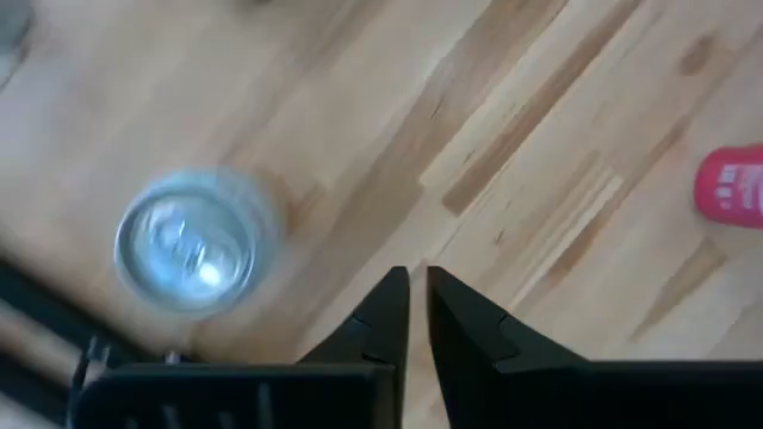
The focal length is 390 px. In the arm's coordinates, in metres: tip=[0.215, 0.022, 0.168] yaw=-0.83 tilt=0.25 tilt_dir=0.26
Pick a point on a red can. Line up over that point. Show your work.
Red can: at (730, 174)
Going straight down, the gripper lands at: (370, 213)
Offset right in the picture: about 0.273 m
Offset up in the picture: about 0.028 m
Picture right, in the arm's axes = (cos(yaw), sin(yaw)) = (cos(-0.83), sin(-0.83)) = (0.675, -0.738)
Picture up, in the arm's axes = (-sin(yaw), cos(yaw)) = (0.738, 0.675)
Move = offset right * picture right + offset up * picture up = 0.273 * (0.675, -0.738) + 0.028 * (0.738, 0.675) = (0.205, -0.183) m
New position = tip + move = (0.215, 0.022) + (0.205, -0.183) = (0.420, -0.161) m
Length of the move = sqrt(0.205^2 + (-0.183)^2) = 0.275 m
Lined up before the move (within 0.02 m)? 0.275 >= 0.02, so no
